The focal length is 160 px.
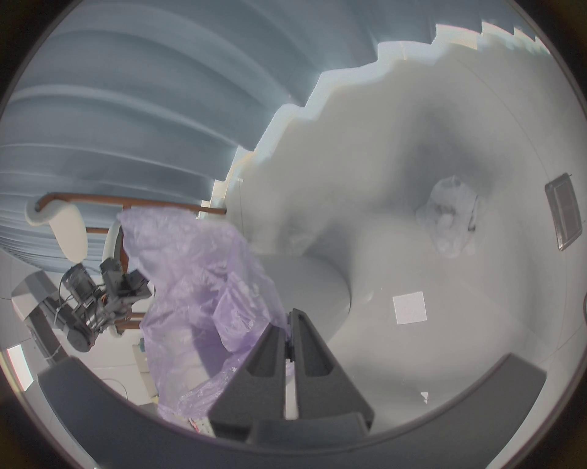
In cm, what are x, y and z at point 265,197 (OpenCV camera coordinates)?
(-8.6, -12.1, 49.2)

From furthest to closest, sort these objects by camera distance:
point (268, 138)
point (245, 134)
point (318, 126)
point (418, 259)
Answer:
point (268, 138)
point (245, 134)
point (318, 126)
point (418, 259)

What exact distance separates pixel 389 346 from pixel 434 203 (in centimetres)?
26.4

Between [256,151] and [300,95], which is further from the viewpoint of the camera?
[256,151]

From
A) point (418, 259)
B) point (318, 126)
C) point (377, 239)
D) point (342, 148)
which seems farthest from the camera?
point (318, 126)

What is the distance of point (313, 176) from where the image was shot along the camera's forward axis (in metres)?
0.379

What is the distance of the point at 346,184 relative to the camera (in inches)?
12.65

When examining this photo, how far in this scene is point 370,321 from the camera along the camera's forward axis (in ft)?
0.872

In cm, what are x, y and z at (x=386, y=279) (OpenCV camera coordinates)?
(17.0, 8.0, 25.8)

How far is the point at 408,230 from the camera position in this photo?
0.783ft

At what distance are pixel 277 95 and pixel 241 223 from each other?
44.1 centimetres

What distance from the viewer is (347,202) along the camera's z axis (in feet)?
1.044

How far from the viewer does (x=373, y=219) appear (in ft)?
0.924

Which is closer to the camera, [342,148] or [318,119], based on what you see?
[342,148]

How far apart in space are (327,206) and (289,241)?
13.8 centimetres

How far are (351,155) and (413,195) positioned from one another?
0.518 ft

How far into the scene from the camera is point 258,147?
548 mm

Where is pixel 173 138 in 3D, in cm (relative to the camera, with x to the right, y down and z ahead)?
(-39.6, -32.2, 39.8)

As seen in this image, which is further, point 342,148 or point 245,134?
point 245,134

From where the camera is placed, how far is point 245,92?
13.95 inches

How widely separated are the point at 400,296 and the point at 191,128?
74.4cm

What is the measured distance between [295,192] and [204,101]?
35.7 cm

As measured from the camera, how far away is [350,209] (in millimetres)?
313
